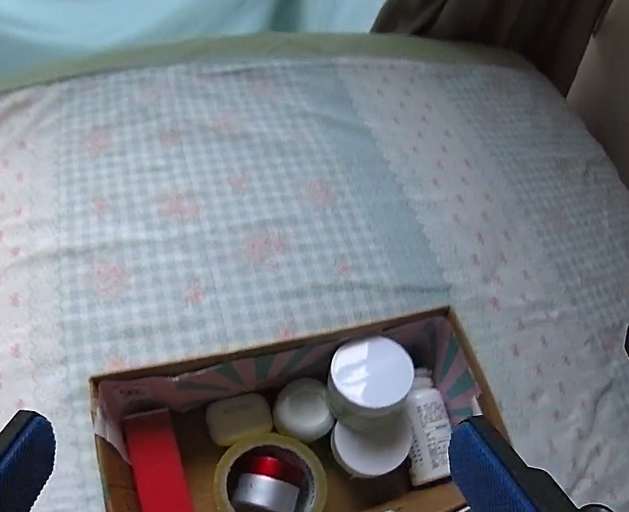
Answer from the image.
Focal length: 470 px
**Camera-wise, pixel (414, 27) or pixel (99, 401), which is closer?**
Pixel (99, 401)

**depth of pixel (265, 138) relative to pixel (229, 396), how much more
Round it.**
19 cm

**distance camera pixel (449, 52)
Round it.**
82 cm

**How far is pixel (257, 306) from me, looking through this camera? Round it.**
48 cm

